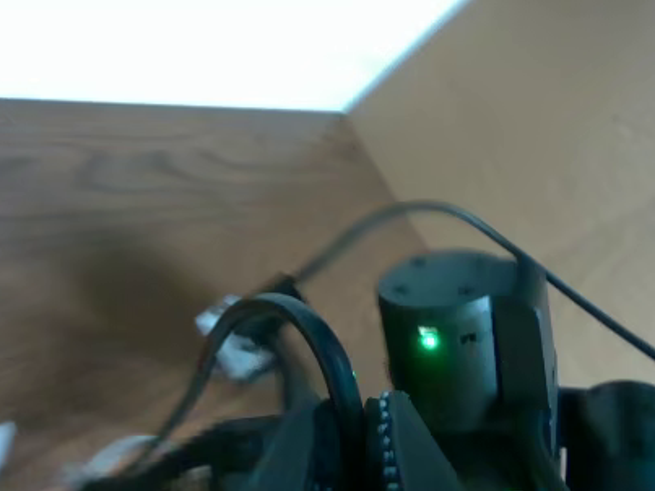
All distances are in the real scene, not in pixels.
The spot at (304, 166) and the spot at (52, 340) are forty-six centimetres apart.
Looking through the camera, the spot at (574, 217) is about eighty centimetres away.
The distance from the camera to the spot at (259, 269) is sixty-one centimetres.
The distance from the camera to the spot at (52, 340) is forty-one centimetres.
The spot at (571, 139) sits seventy-eight centimetres from the camera.
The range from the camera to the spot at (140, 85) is fifty-eight centimetres.
